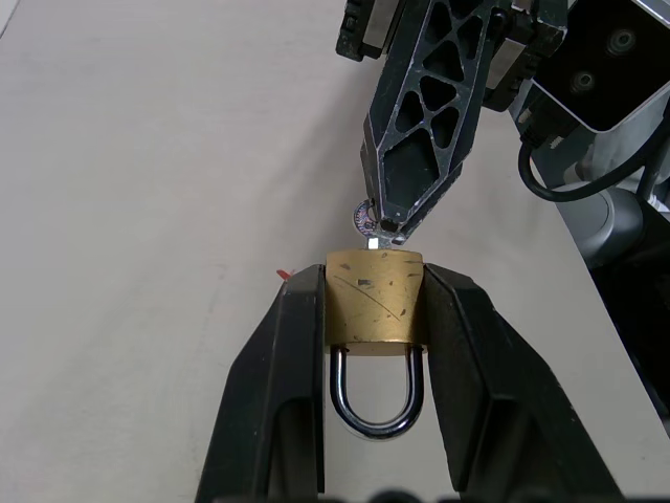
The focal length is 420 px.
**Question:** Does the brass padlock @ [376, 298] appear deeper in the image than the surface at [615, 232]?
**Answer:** no

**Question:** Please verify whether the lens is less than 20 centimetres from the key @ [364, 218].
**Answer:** yes

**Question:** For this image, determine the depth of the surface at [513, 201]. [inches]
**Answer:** 9.8

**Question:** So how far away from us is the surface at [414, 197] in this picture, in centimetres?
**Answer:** 9.5

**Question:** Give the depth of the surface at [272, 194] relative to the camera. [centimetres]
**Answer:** 24.6

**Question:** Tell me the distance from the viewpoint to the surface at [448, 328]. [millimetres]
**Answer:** 80

